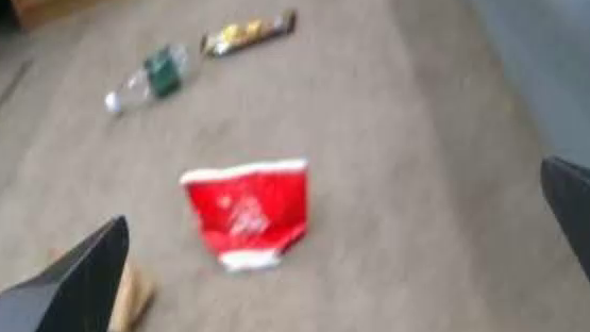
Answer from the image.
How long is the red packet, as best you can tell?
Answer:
Approx. 13.9 centimetres
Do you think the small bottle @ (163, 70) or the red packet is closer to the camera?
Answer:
The red packet
